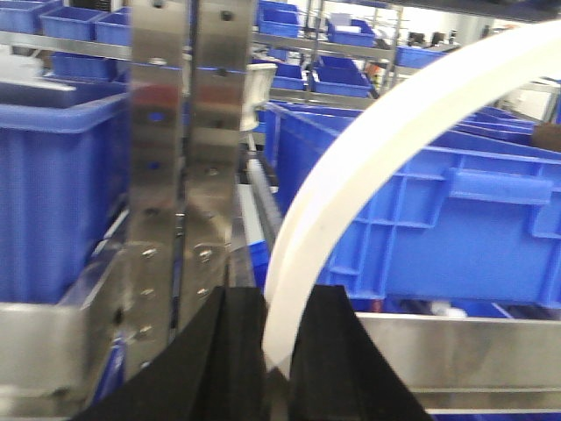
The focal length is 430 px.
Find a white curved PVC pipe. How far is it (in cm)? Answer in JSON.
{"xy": [367, 150], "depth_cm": 9.0}
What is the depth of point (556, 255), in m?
0.433
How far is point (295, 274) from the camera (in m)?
0.094
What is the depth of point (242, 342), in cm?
9.2
